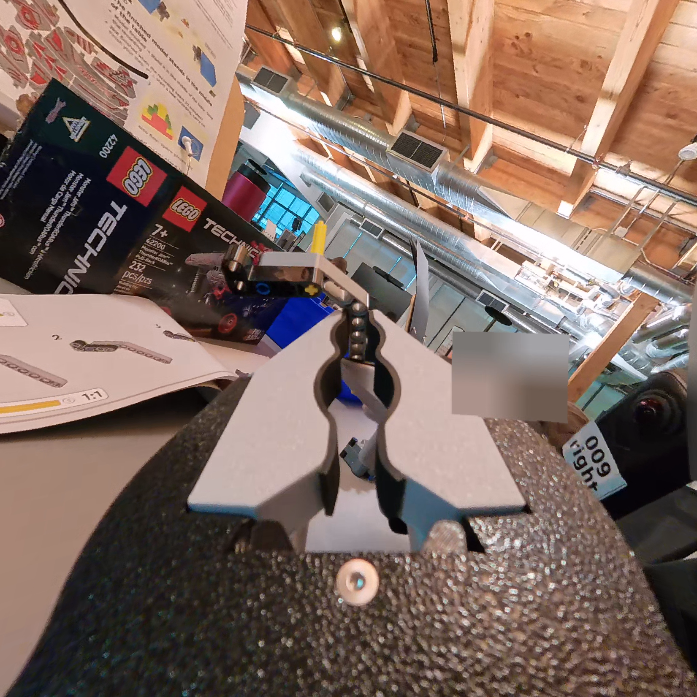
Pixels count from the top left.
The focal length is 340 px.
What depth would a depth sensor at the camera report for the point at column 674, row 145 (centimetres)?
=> Approximately 268.1 cm
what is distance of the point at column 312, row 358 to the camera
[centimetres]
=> Approximately 10.4 cm
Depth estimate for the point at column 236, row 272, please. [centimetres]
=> Approximately 11.2 cm
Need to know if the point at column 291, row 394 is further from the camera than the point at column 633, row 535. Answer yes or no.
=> No
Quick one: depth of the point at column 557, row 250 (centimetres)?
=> Approximately 349.1 cm
